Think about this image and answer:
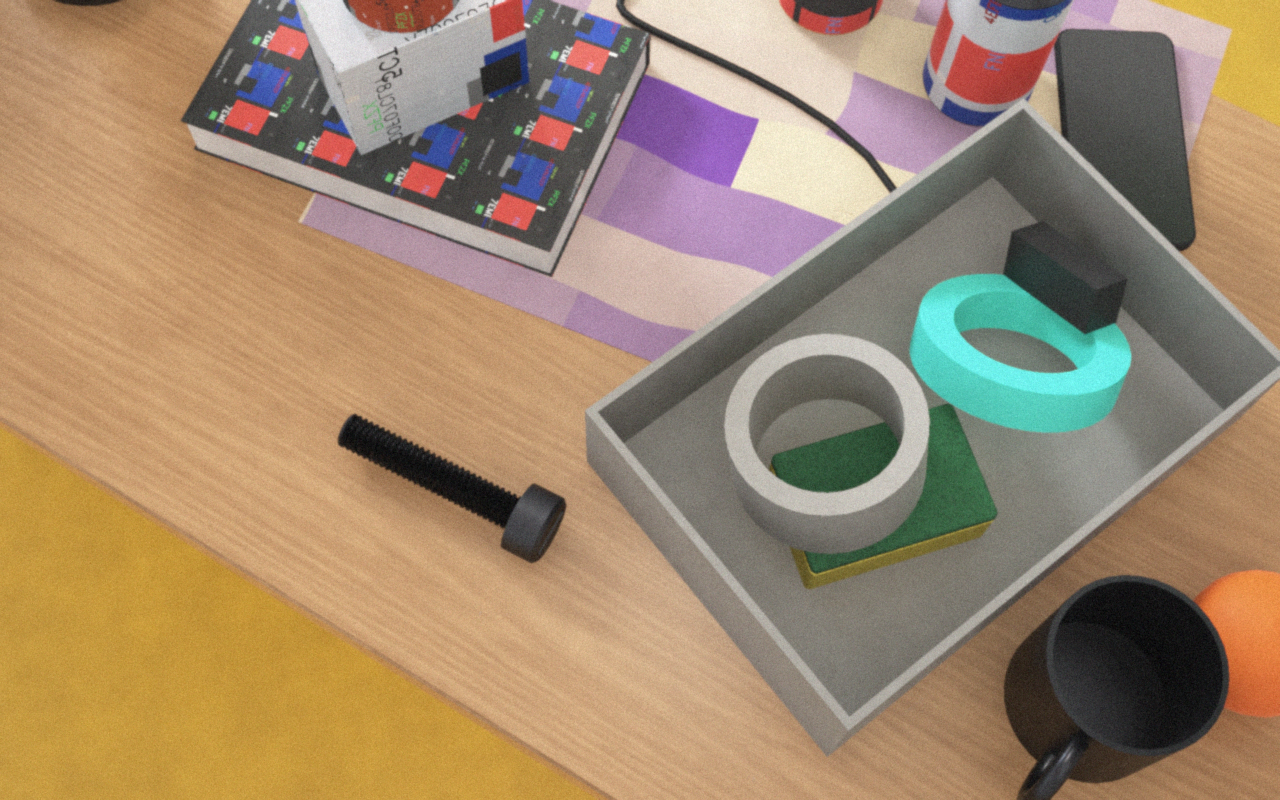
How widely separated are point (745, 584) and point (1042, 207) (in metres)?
0.28

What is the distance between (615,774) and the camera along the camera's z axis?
0.77 metres

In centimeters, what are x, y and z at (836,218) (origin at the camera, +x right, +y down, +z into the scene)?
(11.4, -10.5, 89.3)

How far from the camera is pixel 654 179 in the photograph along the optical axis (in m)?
0.90

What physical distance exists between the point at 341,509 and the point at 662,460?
174mm

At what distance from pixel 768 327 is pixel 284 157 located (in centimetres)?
28.8

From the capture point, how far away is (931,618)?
80.1cm

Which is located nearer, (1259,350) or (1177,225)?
(1259,350)

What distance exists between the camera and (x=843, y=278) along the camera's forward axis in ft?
2.84

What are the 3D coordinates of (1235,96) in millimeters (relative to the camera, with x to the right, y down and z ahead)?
(665, -339, 1718)

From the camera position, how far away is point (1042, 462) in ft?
2.74

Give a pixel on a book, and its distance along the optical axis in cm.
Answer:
(449, 168), 86.5 cm

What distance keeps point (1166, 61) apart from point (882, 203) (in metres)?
0.24

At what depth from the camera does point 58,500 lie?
4.972ft

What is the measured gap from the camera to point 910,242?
885mm

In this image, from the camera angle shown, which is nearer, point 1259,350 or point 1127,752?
point 1127,752

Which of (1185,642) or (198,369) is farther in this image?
(198,369)

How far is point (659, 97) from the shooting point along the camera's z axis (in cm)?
92.2

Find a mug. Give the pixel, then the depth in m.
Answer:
(1114, 682), 0.790 m
